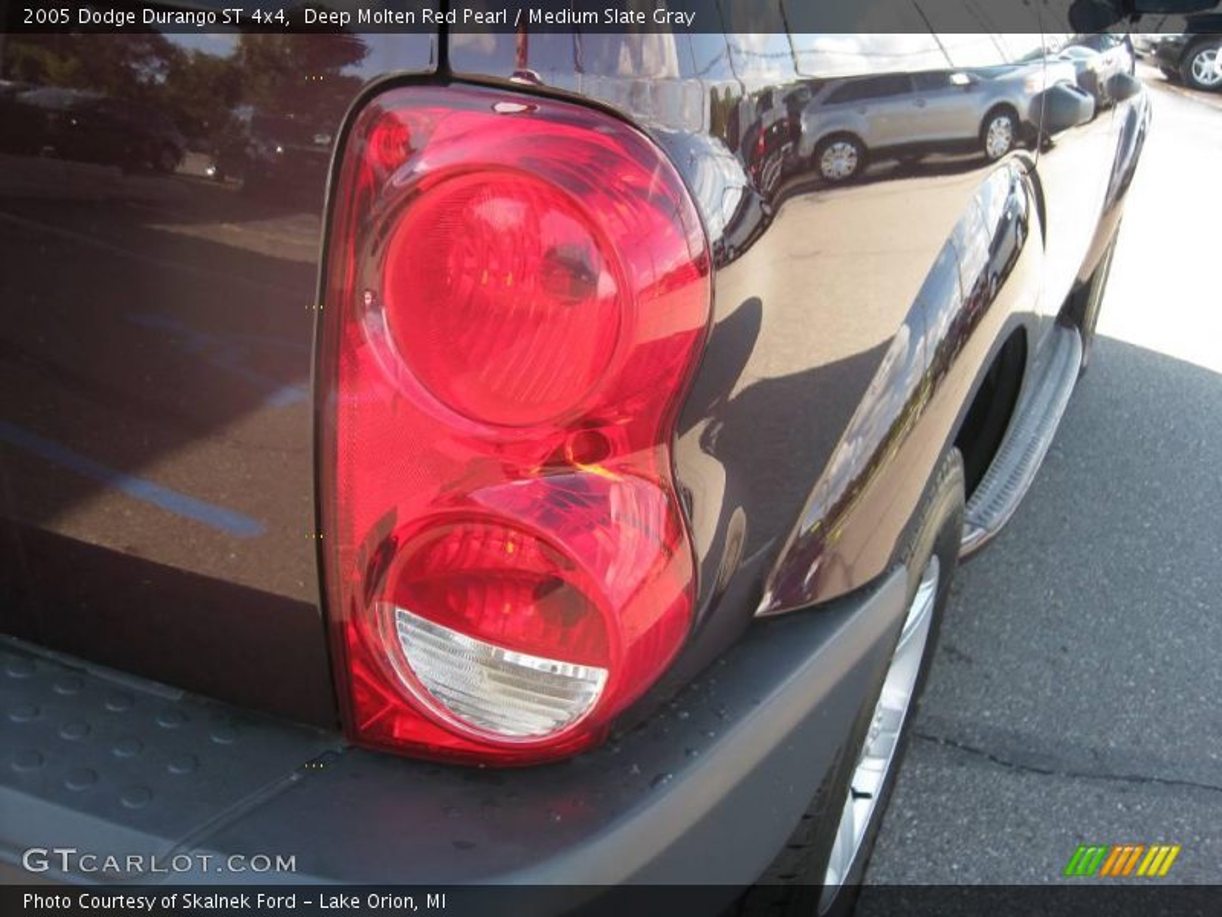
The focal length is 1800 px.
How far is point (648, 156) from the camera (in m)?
1.090
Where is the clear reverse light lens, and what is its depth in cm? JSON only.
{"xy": [495, 680], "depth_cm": 117.0}
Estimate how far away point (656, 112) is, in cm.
110.1
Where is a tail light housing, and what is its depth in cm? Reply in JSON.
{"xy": [503, 421], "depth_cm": 112.6}
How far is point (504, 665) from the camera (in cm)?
116.6
